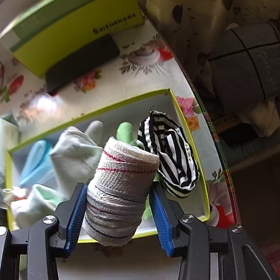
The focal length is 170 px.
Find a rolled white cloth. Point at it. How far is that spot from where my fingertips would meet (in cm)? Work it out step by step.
Where the fingertips would meet: pixel (118, 189), depth ≈ 12.9 cm
Rolled white cloth: pixel (121, 189), depth ≈ 10.1 cm
Ahead = object depth - fingertip depth = 10.1 - 12.9 = -2.8 cm
Right of the fingertips ≈ 0.1 cm
Down from the fingertips ≈ -0.8 cm
Straight-line distance = √(ahead² + right² + down²) = √((-2.8)² + 0.1² + (-0.8)²) = 2.9 cm
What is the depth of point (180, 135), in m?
0.167
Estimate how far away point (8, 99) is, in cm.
37.9
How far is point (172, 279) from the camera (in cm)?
14.5
